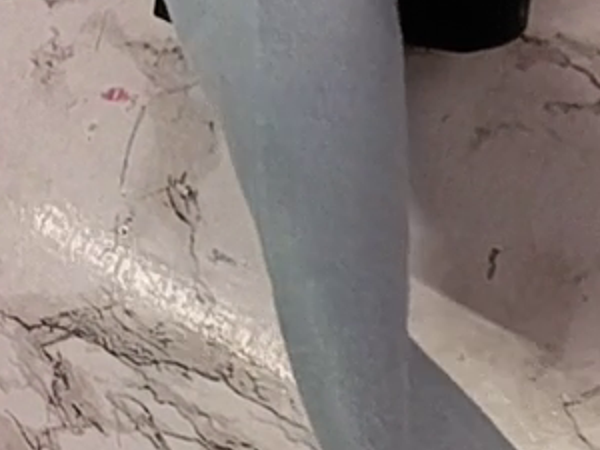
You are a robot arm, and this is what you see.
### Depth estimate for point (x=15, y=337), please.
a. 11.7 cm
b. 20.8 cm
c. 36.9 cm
b.

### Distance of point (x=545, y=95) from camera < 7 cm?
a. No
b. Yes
a.

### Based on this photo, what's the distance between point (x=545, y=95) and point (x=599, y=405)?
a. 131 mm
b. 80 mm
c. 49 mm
b.

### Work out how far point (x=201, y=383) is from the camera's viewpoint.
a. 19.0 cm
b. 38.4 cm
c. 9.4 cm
a.

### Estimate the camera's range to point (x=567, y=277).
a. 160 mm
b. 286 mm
a.

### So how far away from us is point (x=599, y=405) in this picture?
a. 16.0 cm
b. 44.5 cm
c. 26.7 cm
a.

